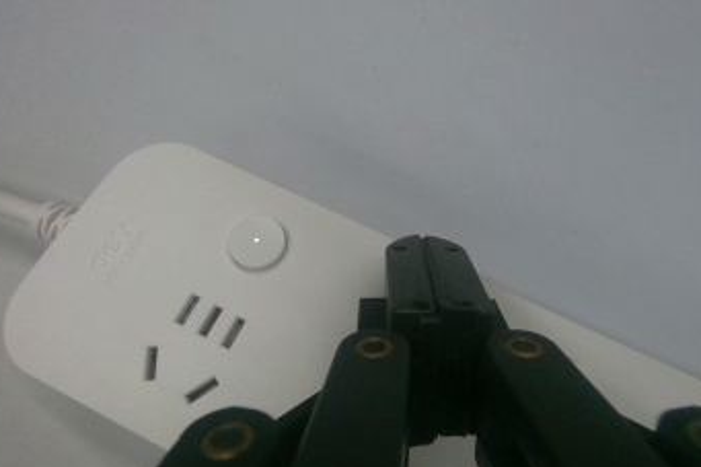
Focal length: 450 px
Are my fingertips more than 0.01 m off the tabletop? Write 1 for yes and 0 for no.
1
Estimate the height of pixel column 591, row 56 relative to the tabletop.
0.000 m
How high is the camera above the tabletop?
0.138 m
